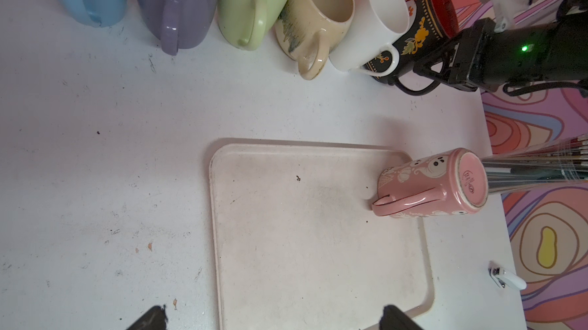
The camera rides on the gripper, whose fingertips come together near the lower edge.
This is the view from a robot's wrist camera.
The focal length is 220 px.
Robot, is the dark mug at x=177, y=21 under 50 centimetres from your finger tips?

yep

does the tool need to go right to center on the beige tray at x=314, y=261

yep

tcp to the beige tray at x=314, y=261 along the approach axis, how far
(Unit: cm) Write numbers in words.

eighteen centimetres

